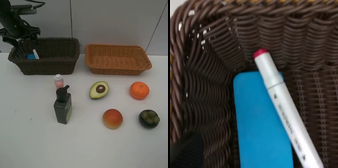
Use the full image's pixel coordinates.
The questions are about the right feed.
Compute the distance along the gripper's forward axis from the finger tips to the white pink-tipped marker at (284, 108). 106 mm or so.
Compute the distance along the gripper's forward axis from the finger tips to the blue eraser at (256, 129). 111 mm or so.
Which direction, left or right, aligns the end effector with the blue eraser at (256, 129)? It's left for the blue eraser at (256, 129).
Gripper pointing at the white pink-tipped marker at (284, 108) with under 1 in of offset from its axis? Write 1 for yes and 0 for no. 0
